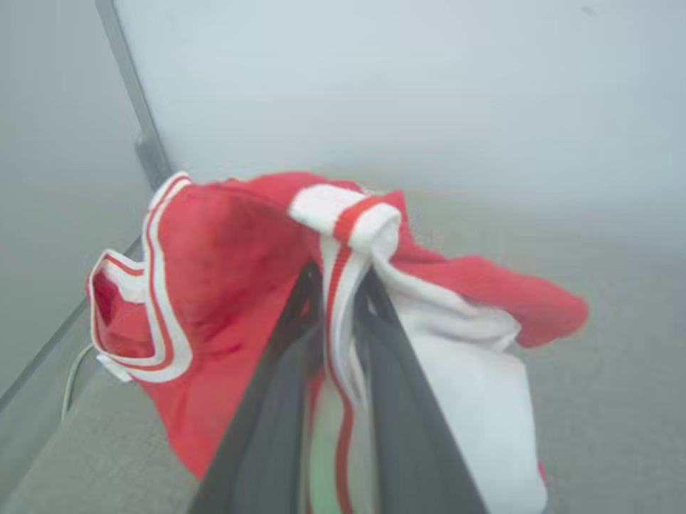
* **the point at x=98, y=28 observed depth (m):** 0.468
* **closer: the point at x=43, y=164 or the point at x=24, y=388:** point at x=43, y=164
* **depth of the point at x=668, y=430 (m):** 0.229
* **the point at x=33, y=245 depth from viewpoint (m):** 0.486
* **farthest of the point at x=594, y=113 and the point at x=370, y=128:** point at x=370, y=128
